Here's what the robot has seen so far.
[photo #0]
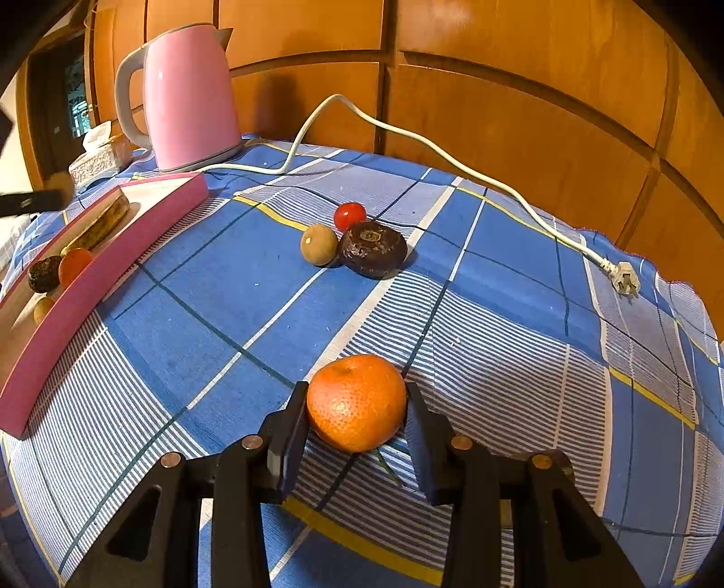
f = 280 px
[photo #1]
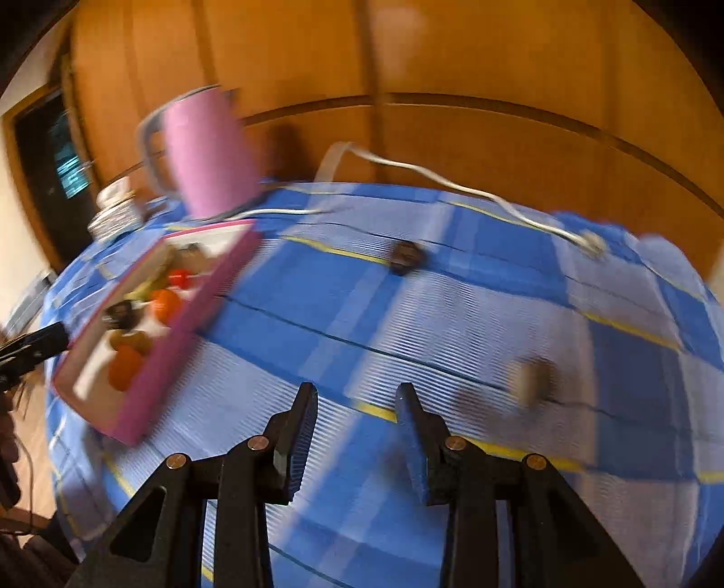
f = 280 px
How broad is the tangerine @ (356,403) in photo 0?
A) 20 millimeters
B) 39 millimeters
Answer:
B) 39 millimeters
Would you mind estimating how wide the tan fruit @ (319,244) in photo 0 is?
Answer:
25 millimeters
